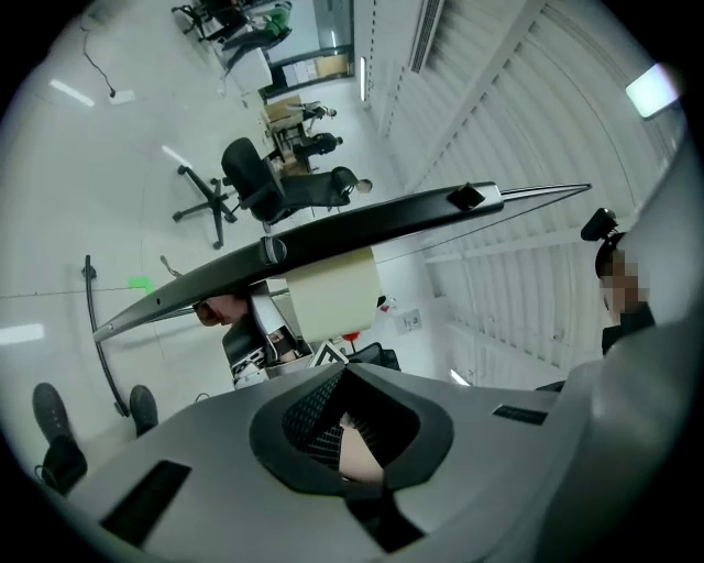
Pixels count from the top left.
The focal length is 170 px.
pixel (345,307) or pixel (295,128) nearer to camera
Should be pixel (345,307).
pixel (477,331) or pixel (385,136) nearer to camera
Should be pixel (477,331).
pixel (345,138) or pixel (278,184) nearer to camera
Should be pixel (278,184).
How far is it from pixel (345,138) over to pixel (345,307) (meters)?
They're about 4.97 m apart.
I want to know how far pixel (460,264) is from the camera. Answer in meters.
The camera is 2.71 m from pixel (460,264).
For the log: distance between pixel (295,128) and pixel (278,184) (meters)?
Somewhere around 3.92 m.
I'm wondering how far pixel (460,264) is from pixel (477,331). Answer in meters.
Roughly 1.30 m in a straight line.
